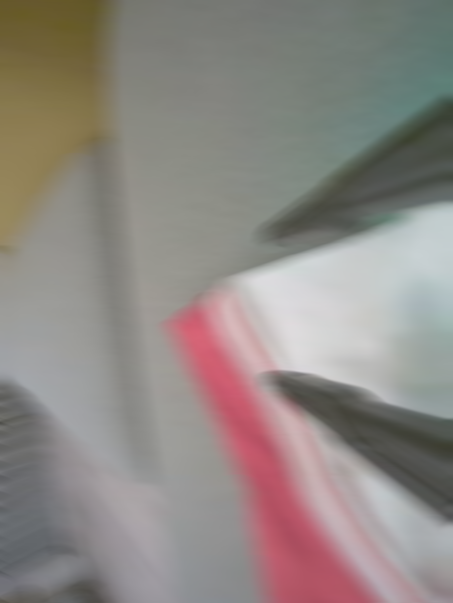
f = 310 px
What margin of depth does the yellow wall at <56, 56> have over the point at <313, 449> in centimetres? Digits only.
26.7
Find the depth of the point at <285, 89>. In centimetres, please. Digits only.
14.1
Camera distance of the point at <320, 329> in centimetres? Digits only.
12.2
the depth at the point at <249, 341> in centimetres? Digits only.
14.1
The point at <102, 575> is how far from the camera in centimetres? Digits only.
208.7
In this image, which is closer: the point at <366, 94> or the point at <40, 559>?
point at <366, 94>
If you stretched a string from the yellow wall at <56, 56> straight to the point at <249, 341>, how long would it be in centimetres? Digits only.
45.4
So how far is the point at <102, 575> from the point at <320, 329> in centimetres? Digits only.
287.4
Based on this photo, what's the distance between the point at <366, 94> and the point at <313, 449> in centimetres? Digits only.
14.0
